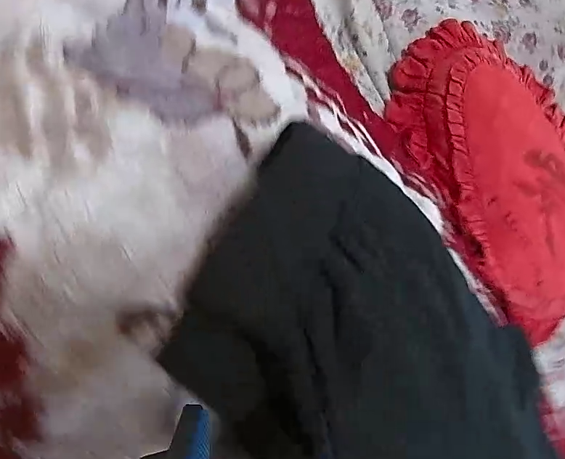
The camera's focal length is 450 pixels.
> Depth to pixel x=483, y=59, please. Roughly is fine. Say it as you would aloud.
fifty centimetres
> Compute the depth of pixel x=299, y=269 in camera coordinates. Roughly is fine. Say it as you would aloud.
seventeen centimetres
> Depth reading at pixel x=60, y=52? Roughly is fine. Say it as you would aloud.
seventeen centimetres
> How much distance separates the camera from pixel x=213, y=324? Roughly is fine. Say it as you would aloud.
fifteen centimetres
